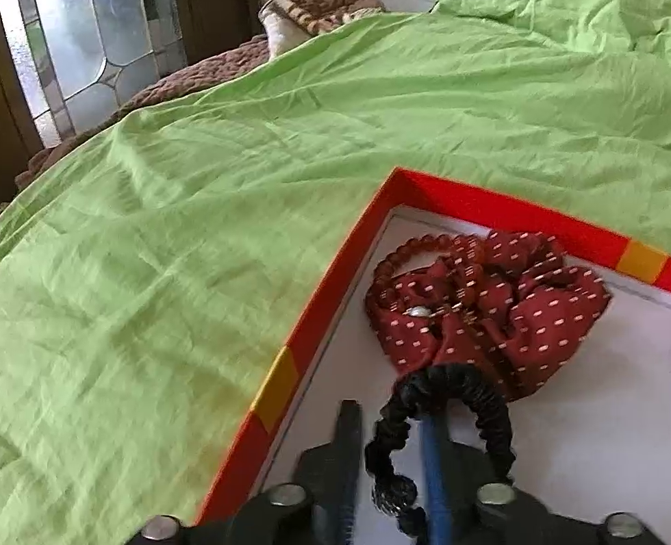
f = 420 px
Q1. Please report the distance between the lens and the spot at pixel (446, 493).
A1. Around 7.4 cm.

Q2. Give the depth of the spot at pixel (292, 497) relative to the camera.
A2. Around 7.8 cm.

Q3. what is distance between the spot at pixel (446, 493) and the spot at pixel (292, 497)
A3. Around 3.2 cm.

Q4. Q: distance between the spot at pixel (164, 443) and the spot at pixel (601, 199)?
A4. Around 28.9 cm.

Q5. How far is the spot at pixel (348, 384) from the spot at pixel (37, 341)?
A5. Around 16.3 cm.

